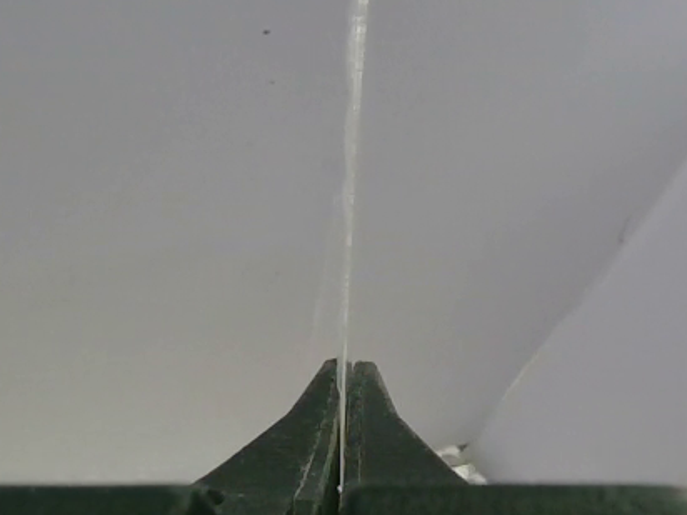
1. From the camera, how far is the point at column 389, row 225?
It's about 563 mm away.
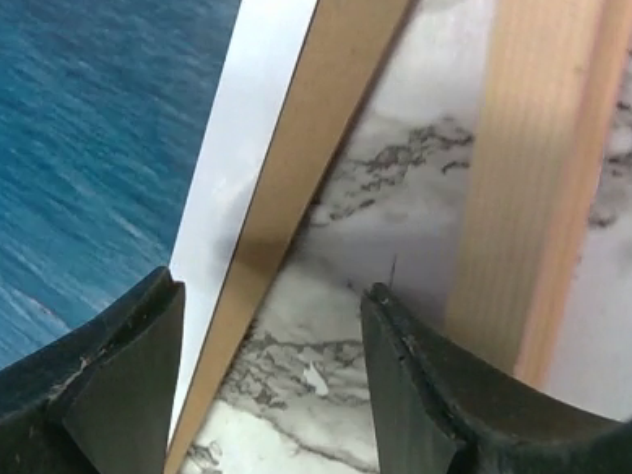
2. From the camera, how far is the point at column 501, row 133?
It's about 120 mm away.
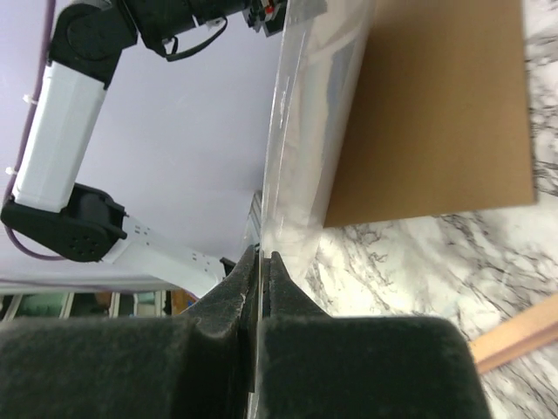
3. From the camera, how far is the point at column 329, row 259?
It's about 523 mm away.
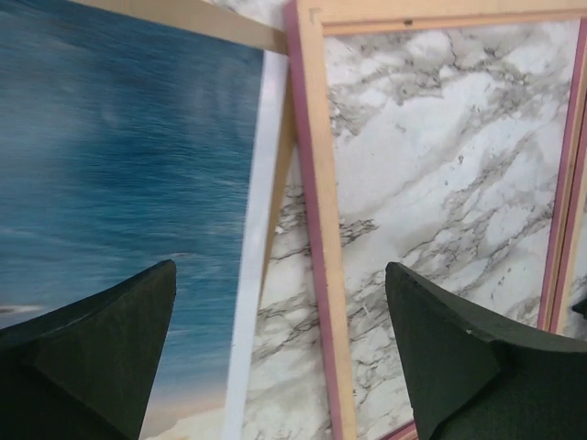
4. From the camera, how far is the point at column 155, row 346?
It's about 127 mm away.
